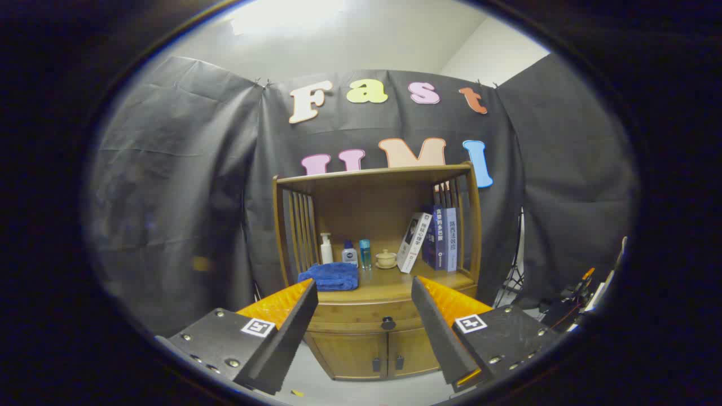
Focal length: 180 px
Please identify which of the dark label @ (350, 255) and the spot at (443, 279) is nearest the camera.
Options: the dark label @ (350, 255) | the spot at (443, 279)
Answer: the spot at (443, 279)
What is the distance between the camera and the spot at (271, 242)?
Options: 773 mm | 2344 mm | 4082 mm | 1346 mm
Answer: 773 mm
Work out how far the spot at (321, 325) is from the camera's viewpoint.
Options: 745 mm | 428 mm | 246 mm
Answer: 428 mm
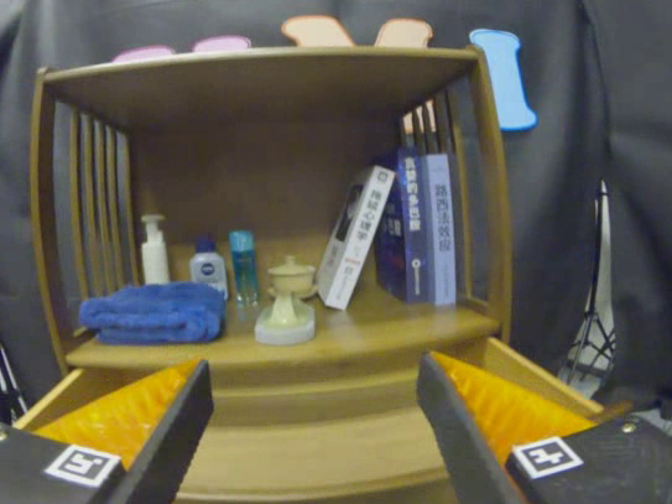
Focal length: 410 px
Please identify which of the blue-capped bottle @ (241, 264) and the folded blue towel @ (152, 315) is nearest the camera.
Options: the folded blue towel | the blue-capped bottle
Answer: the folded blue towel
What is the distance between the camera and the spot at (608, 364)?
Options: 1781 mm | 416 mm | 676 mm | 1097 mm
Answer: 1097 mm
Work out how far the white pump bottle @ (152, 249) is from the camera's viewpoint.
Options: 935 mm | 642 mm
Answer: 642 mm
